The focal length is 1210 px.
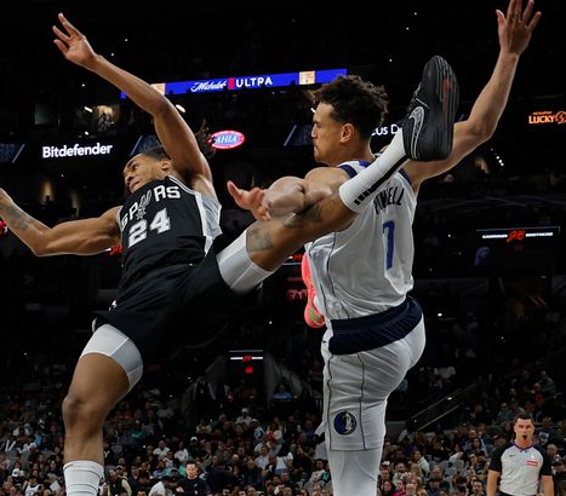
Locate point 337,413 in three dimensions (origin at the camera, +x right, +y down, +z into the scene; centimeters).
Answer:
(26, 79, 576)

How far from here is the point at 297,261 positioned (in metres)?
39.8

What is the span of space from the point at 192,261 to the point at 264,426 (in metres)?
26.2

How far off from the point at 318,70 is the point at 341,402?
3534 cm

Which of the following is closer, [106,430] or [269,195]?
[269,195]

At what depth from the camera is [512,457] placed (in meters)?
13.3

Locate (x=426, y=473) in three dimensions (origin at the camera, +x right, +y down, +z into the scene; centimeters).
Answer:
(264, 417, 2229)

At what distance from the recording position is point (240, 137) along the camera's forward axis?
40739 mm

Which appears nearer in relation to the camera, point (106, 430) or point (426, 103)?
point (426, 103)

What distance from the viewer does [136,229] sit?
6161 millimetres

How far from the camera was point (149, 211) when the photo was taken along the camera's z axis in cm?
618

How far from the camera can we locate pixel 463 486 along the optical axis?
66.6 feet

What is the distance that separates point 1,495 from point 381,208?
2372 centimetres

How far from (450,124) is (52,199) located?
4162 cm

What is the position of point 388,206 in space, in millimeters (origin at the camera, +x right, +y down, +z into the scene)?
(495, -196, 5723)

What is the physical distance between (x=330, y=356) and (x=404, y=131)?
1.26 m

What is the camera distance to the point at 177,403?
3629 centimetres

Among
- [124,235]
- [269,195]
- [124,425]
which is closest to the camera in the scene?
[269,195]

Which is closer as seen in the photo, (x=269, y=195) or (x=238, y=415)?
(x=269, y=195)

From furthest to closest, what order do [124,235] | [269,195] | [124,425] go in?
[124,425]
[124,235]
[269,195]

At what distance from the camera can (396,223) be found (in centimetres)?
577

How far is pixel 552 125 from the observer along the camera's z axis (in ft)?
126

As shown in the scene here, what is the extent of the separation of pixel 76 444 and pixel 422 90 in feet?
7.39
